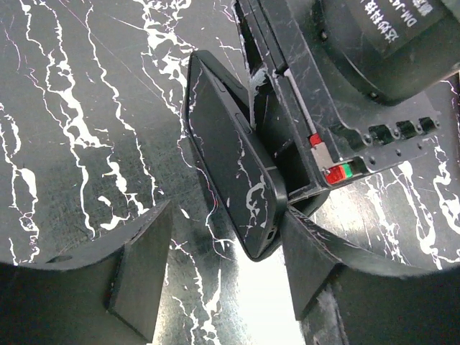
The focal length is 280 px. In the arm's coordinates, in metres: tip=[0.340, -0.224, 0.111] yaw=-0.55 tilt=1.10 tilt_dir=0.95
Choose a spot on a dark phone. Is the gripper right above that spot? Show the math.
Dark phone: pixel (233, 169)
Where the gripper would land: (213, 223)
Error right in the image ≈ 0.005 m
Error up in the image ≈ 0.025 m
Image right, in the arm's axes = (cos(yaw), sin(yaw)) = (cos(-0.55), sin(-0.55)) = (0.853, -0.523)
Image up, in the arm's axes = (-sin(yaw), cos(yaw)) = (0.523, 0.853)
Move = error right × image right + error up × image up = 0.005 × (0.853, -0.523) + 0.025 × (0.523, 0.853) = (0.017, 0.019) m
Target = tip + move = (0.340, -0.224) + (0.017, 0.019) = (0.357, -0.205) m
Length of the move = √(0.017² + 0.019²) = 0.025 m
Lined up (within 0.02 m)? 0.025 ≥ 0.02, so no
